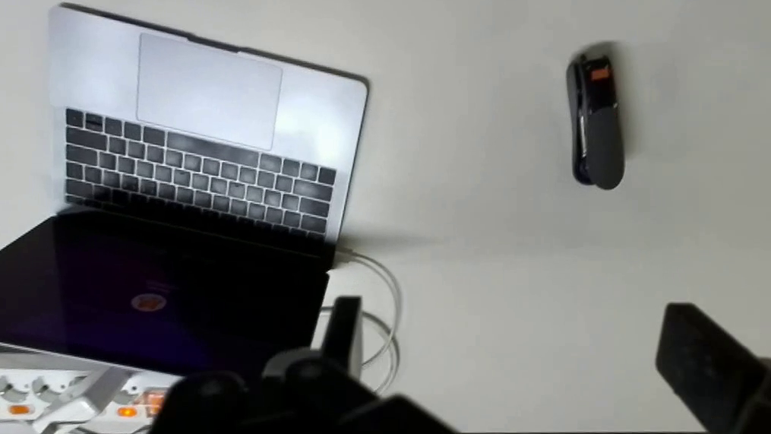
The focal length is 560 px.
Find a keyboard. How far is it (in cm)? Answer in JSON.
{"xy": [135, 164], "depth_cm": 57.8}
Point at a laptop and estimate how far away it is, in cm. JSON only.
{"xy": [165, 280], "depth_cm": 54.4}
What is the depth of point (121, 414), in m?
0.660
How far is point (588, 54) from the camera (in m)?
0.551
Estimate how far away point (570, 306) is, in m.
0.665
